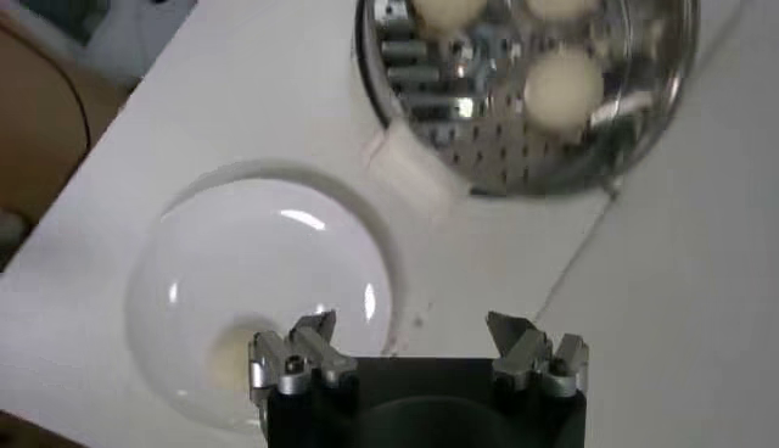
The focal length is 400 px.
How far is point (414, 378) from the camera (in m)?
0.154
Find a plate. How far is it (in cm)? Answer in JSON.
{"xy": [261, 256], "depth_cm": 49.5}
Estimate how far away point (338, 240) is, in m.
0.505
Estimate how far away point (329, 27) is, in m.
0.490
